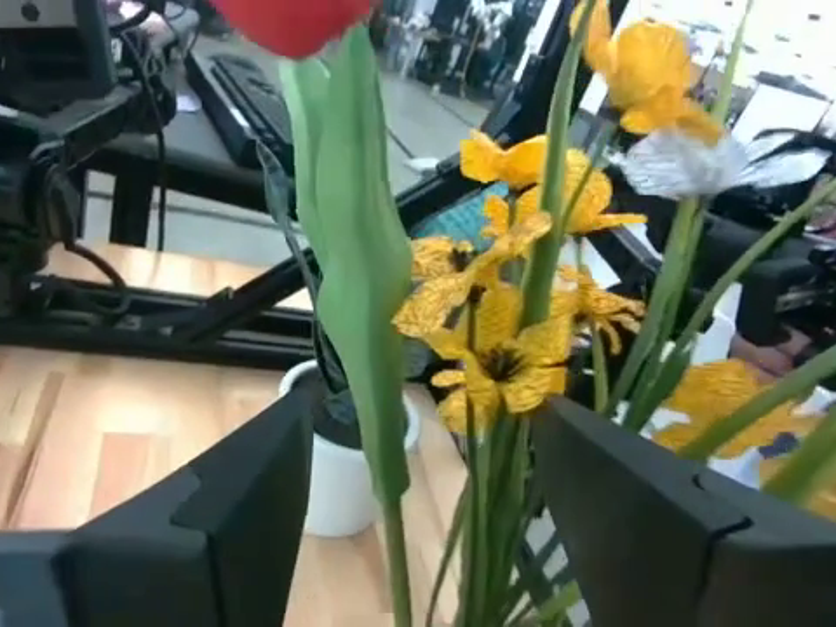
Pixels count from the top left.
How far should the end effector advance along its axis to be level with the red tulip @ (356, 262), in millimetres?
20 mm

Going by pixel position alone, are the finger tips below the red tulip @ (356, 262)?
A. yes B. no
A.

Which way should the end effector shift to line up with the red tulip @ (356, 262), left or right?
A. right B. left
B.

